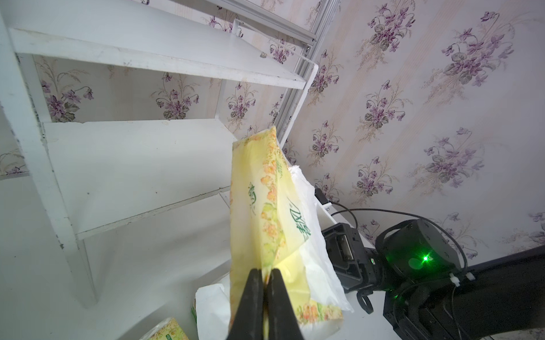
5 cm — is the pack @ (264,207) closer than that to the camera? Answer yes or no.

No.

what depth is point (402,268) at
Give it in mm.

Somewhere near 251 mm.

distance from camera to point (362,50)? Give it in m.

Its depth is about 0.610 m.

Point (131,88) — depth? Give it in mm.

About 429 mm.

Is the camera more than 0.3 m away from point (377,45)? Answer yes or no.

Yes.

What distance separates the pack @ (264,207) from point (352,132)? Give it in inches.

It's about 25.5 in.

